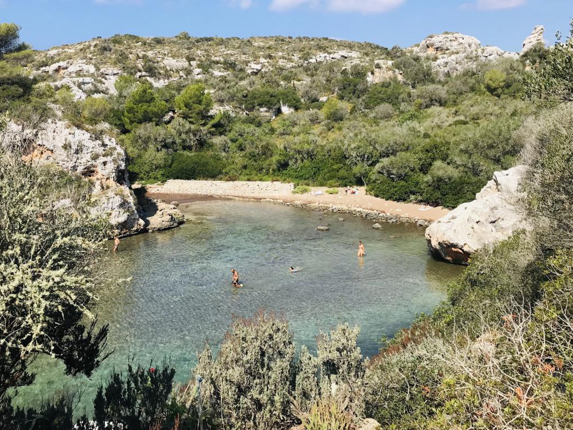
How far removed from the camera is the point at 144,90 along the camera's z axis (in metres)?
62.7

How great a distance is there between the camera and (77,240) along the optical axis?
8819 mm

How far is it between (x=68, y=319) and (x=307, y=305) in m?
11.8

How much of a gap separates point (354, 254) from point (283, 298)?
8.79m

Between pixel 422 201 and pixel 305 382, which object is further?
pixel 422 201

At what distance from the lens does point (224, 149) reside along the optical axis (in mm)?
61377

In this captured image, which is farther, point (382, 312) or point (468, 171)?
point (468, 171)

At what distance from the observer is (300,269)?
24.1 m

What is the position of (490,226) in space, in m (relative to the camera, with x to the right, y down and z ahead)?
(11.31, 0.61, 23.15)

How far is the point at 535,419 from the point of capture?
507cm

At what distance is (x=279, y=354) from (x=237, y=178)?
153 feet

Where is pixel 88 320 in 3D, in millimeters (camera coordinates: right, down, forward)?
(-8439, 4502, 16458)

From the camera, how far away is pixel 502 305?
11.4m

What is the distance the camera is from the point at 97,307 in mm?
18225

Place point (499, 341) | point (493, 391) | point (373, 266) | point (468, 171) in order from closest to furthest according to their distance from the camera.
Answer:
point (493, 391), point (499, 341), point (373, 266), point (468, 171)

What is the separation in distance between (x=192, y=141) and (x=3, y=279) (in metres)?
55.9

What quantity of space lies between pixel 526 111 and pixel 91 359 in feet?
142

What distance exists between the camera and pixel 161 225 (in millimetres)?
33688

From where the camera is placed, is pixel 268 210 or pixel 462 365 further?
pixel 268 210

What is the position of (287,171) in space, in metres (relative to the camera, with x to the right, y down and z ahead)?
(0.03, -5.95, 54.63)

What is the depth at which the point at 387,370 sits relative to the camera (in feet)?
32.6

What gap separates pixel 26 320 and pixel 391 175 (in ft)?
137

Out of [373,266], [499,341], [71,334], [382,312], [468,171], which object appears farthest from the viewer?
[468,171]
